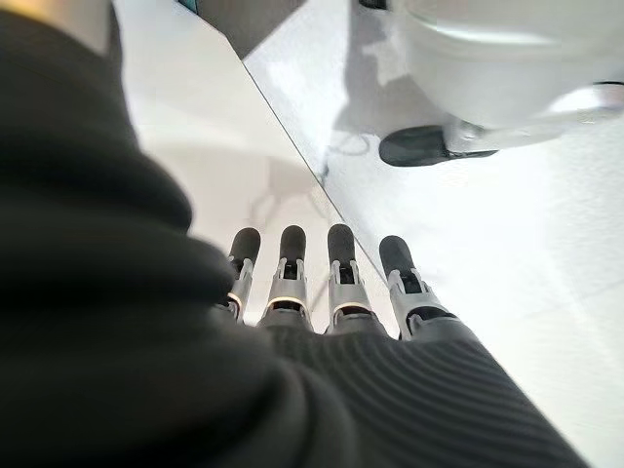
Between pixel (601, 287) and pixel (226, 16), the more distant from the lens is pixel (226, 16).
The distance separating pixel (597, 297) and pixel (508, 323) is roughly 141 millimeters.
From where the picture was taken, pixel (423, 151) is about 479 millimeters away.
